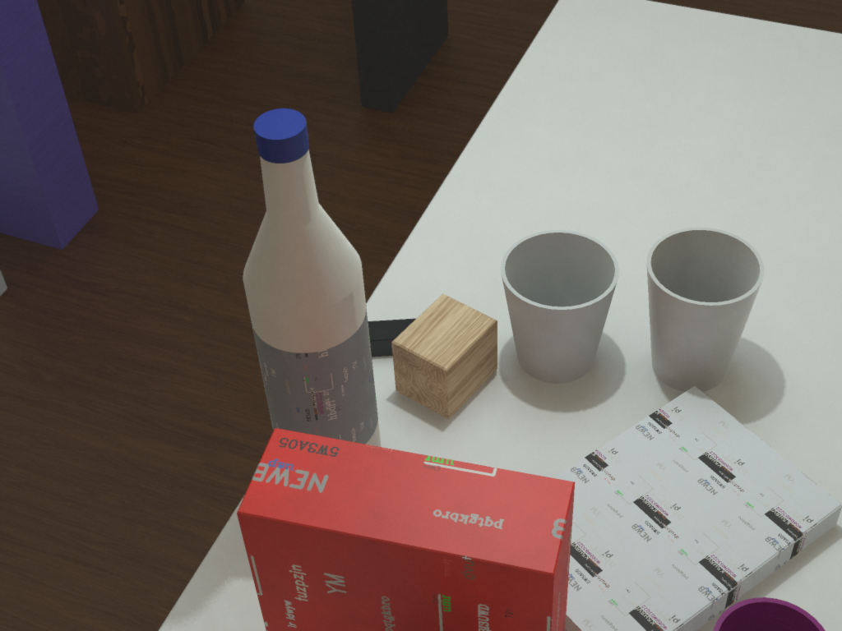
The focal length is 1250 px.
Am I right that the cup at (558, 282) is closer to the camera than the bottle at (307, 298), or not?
no

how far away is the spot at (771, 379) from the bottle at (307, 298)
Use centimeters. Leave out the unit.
39.5

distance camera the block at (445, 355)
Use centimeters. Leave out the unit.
91.6

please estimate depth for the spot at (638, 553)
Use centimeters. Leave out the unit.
82.6

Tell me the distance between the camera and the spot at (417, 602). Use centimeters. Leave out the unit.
66.4

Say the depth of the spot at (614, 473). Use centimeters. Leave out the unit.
87.4

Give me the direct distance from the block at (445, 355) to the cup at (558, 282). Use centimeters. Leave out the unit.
12.3

